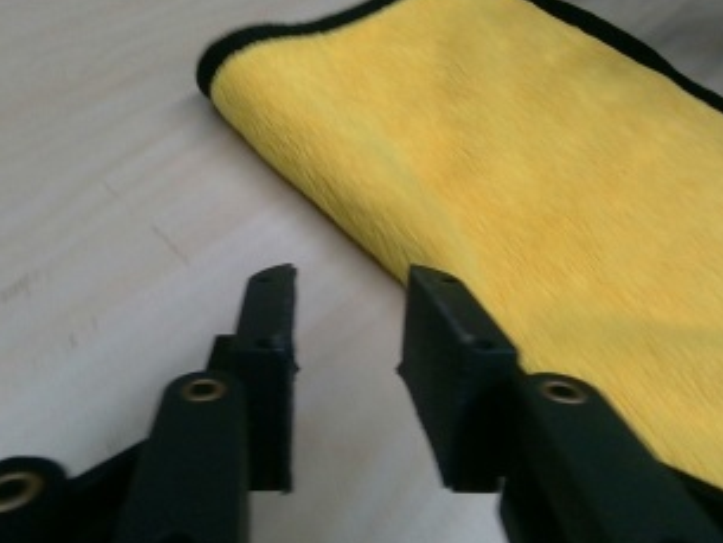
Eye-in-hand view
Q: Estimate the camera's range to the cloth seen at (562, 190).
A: 199 millimeters
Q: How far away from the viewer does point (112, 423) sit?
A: 133 millimeters
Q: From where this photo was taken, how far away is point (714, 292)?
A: 185 millimeters
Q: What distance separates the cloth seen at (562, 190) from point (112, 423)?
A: 171 millimeters
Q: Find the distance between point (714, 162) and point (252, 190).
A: 186 millimeters
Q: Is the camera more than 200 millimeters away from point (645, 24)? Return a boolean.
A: true
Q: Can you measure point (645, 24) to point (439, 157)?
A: 176 millimeters
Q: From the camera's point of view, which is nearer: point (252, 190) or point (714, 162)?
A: point (252, 190)
